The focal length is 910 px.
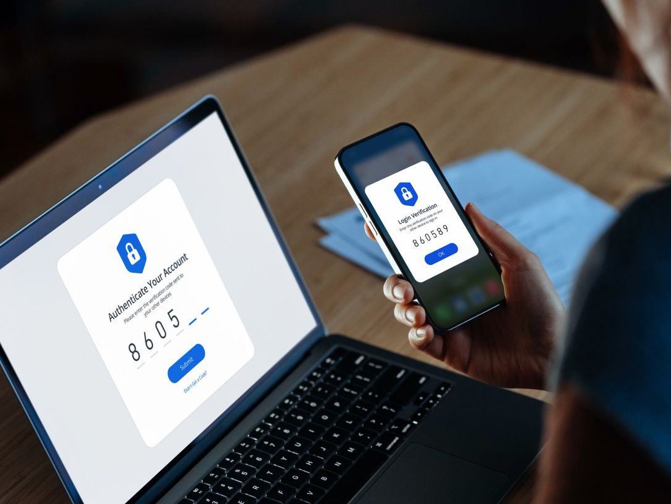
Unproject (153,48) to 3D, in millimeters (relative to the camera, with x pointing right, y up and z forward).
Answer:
(-690, 770, 3435)

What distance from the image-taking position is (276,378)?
963mm

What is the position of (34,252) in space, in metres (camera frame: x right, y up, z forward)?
(-0.26, 0.00, 0.79)

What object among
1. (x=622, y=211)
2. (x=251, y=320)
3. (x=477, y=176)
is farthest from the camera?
(x=477, y=176)

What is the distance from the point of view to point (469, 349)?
0.98m

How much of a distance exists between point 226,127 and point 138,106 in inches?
22.4

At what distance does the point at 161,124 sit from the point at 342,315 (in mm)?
528

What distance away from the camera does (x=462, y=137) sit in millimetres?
1385

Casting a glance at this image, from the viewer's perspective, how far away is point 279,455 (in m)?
0.87

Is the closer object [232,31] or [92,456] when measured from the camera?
[92,456]

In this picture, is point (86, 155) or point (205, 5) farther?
point (205, 5)

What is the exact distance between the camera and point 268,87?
60.3 inches

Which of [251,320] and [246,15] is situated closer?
[251,320]

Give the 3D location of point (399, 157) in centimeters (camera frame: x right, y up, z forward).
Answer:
(7, 10, 98)

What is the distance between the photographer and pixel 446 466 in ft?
2.79

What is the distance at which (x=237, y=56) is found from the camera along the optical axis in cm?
334

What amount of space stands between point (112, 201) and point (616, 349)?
1.85 ft

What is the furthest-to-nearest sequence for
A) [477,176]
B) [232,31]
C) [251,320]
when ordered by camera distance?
[232,31], [477,176], [251,320]

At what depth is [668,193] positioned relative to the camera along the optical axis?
17.2 inches

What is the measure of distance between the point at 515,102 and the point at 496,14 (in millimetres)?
1895

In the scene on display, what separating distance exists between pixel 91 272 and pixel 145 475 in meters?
0.19

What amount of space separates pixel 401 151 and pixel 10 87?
2545 mm

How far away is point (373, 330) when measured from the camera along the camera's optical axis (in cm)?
107
